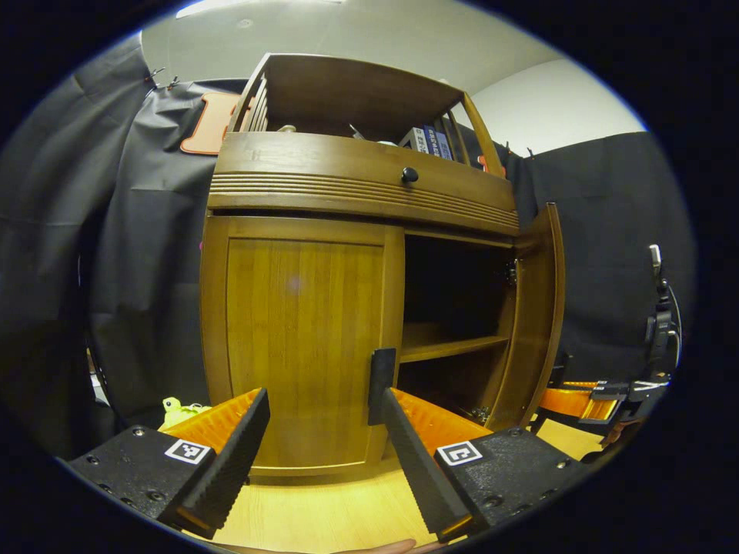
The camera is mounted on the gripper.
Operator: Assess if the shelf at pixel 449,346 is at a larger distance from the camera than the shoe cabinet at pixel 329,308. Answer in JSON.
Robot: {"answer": true}
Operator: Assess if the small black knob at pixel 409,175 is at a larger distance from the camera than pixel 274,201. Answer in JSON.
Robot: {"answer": true}
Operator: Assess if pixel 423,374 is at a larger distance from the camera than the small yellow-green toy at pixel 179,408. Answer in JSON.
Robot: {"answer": true}
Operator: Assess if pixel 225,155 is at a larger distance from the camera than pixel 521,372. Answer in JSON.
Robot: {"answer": false}
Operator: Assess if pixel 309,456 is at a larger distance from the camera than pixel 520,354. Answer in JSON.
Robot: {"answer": false}
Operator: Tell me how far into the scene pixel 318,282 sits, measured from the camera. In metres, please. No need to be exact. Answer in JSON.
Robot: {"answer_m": 0.30}
